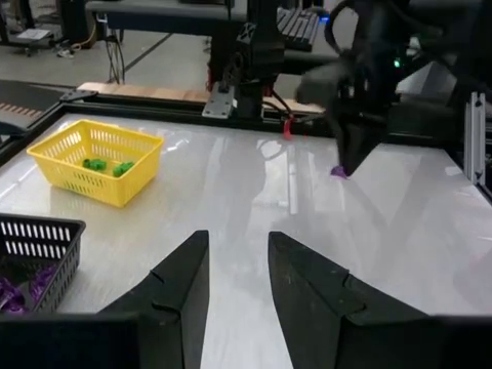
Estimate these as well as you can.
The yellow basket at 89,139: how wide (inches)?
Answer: 6.5in
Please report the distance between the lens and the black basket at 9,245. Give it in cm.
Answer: 34.8cm
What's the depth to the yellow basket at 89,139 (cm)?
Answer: 51.7cm
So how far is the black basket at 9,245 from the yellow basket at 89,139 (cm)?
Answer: 21.8cm
